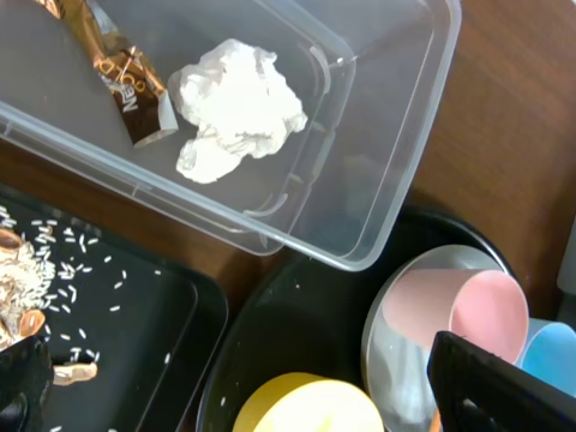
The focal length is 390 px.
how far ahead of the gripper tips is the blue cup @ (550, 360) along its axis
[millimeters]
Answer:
It's 161mm.
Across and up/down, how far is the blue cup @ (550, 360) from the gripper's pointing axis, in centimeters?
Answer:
You'd move 25.2cm to the right and 17.2cm down.
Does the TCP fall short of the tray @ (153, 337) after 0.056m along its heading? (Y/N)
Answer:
Y.
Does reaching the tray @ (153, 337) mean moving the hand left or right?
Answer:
That's left.
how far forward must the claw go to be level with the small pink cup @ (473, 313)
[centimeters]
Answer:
16.6cm.
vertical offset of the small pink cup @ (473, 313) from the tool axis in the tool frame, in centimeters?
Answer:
Shift 12.8cm down.
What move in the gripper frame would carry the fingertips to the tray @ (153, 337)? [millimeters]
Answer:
The gripper should go 64mm to the left, 127mm down and 140mm forward.
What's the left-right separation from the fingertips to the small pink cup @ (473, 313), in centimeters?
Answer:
Should be 17.9cm to the right.
